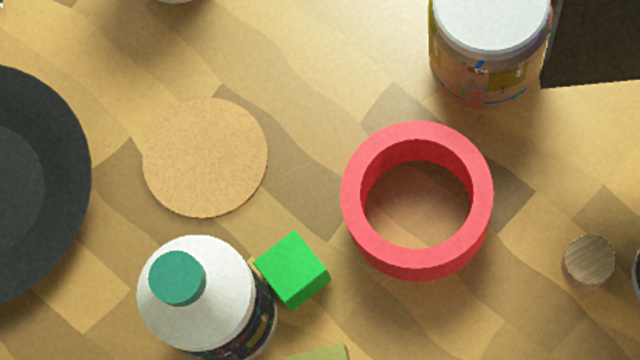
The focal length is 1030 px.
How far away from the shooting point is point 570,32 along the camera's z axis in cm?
56.4

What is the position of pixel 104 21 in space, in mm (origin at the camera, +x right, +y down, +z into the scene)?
(-161, -119, 795)

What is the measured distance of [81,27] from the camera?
0.796 m

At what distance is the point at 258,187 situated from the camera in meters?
0.742

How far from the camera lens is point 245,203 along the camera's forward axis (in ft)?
2.434

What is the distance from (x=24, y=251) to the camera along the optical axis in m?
0.741

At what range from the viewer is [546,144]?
2.391 feet

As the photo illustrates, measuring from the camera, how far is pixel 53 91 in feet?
2.492

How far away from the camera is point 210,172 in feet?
2.452
